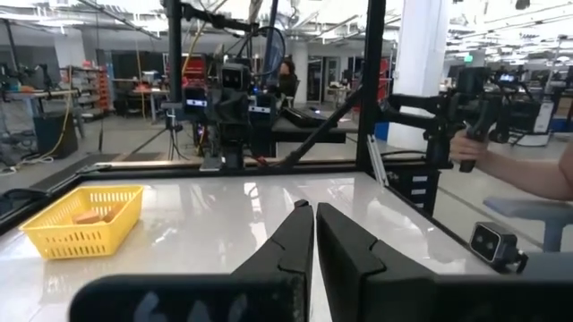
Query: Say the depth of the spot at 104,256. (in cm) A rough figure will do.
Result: Roughly 41 centimetres.
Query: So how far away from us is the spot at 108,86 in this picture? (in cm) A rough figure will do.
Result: Roughly 399 centimetres.
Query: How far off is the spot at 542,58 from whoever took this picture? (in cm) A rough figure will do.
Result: Roughly 374 centimetres.
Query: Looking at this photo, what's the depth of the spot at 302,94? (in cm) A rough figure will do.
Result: Roughly 384 centimetres.
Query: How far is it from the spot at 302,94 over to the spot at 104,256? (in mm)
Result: Roughly 3612 millimetres.
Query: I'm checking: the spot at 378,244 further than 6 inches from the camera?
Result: No.
